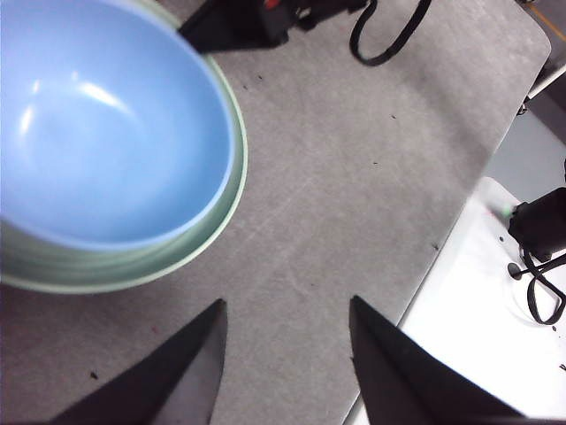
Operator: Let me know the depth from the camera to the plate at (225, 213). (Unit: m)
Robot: 0.283
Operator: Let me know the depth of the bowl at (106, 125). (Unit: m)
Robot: 0.262
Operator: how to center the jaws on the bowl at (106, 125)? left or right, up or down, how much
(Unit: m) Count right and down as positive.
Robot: (-0.120, -0.033)
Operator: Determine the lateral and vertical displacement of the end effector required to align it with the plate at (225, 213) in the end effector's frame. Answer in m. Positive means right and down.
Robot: (-0.047, 0.029)
